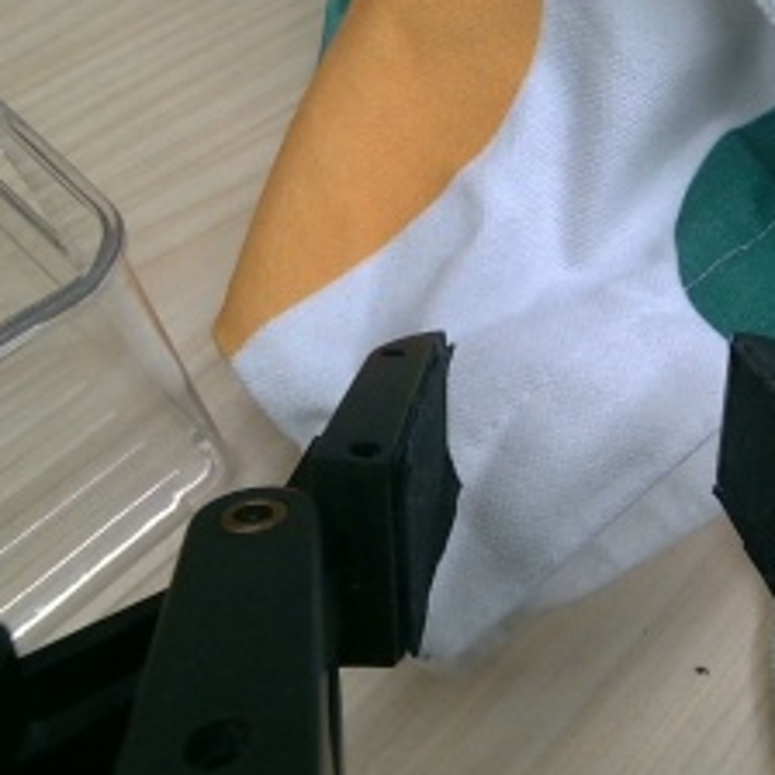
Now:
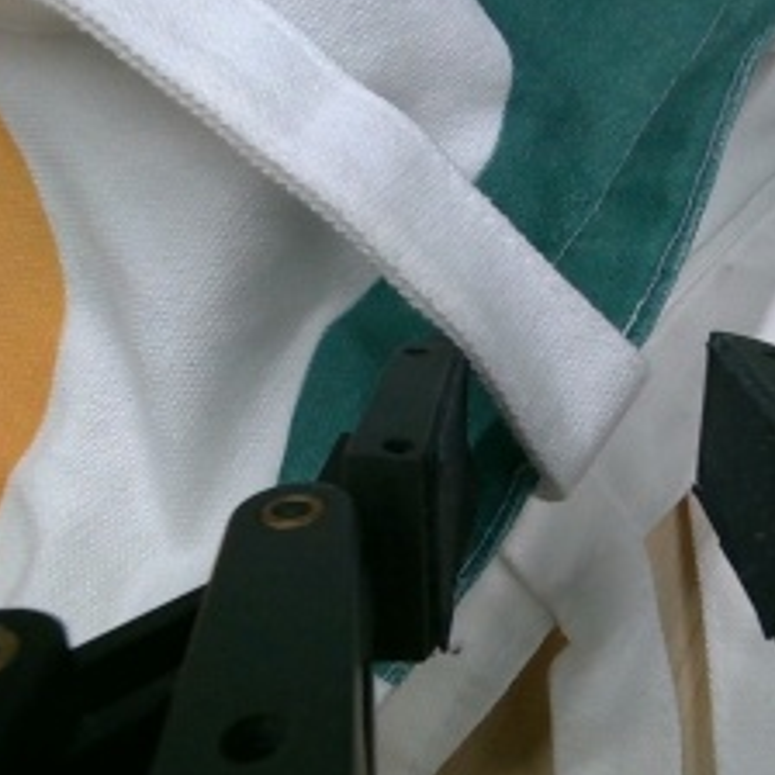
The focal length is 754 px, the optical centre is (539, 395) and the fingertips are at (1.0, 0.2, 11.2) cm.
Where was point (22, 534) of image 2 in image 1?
[463, 218]
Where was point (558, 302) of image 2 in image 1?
out of view
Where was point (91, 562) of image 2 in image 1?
[514, 250]
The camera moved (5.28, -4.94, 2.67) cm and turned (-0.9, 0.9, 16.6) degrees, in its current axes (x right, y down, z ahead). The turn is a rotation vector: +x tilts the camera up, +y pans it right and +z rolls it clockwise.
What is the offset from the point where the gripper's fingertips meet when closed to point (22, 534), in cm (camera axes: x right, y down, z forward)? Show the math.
Match in image 1: (463, 218)
Lens distortion: small
Without the rotation = (463, 218) rotated by (0.9, -0.9, -16.6) degrees = (401, 236)
Parallax in x = 401 - 22 = 379 px
Pixels from centre = 401 - 539 = -138 px
Depth = (focal length × move right - pixels from centre × move ahead) / parallax = (754 × 5.28 - (-138) × 2.67) / 379 = (3981.12 - (-368.46)) / 379 = 4349.58 / 379 = 11.5 cm
Right of the camera = (x - centre x) × depth / focal length = (22 - 539) × 11.5 / 754 = -7.9 cm
Down from the camera = (y - centre y) × depth / focal length = (534 - 395) × 11.5 / 754 = 2.1 cm
From the fingertips = (right, down, depth) - fingertips = (-7.9, 2.1, 11.5) - (1.0, 0.2, 11.2) = (-8.9, 1.9, 0.3) cm
Between the fingers? no
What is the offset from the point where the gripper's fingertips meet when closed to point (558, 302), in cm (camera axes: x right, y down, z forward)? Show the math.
Match in image 1: out of view, so can't triangulate
Estimated depth ≈ 9.5 cm
Right of the camera = (x - centre x) × depth / focal length = (558 - 539) × 9.5 / 754 = 0.2 cm
Down from the camera = (y - centre y) × depth / focal length = (302 - 395) × 9.5 / 754 = -1.2 cm
From the fingertips = (right, down, depth) - fingertips = (0.2, -1.2, 9.5) - (1.0, 0.2, 11.2) = (-0.8, -1.4, -1.7) cm
Between the fingers? maybe
